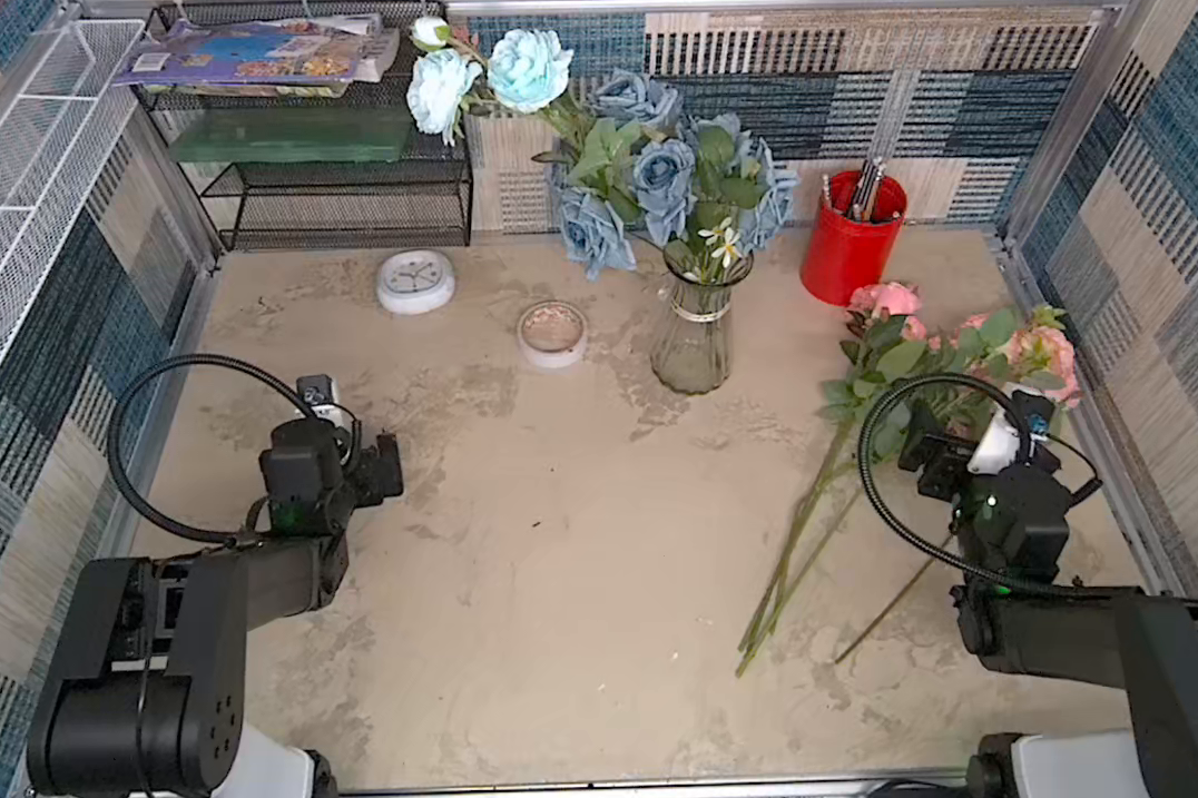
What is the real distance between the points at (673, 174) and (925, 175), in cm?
56.8
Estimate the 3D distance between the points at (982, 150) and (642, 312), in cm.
52.3
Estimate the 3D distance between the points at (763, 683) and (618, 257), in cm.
45.0
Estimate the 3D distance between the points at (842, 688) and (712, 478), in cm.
25.7
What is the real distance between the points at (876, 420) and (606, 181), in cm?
32.5
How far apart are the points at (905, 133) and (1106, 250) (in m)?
0.290
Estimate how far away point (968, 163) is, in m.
1.184
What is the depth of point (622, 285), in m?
1.189
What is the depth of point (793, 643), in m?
0.868
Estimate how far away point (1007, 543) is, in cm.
70.1
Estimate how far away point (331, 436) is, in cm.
76.1
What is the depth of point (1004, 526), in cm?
70.3
